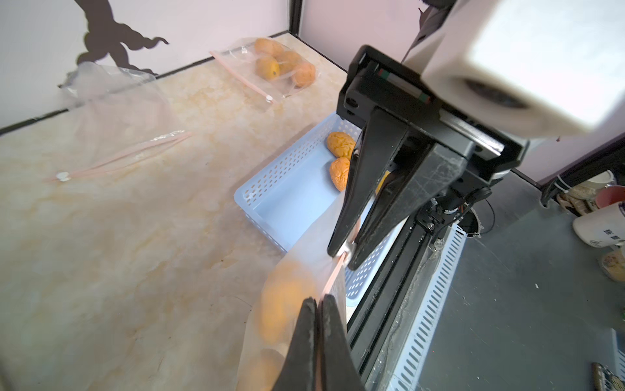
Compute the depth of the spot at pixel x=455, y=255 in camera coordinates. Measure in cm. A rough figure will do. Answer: 49 cm
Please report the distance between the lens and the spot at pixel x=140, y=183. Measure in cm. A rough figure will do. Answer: 42 cm
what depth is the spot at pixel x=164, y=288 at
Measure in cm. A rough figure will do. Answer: 35 cm
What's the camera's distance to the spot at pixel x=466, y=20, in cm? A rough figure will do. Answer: 5 cm
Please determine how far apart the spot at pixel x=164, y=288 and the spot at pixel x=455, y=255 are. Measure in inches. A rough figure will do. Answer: 22 in
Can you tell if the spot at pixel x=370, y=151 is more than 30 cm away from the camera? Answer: no
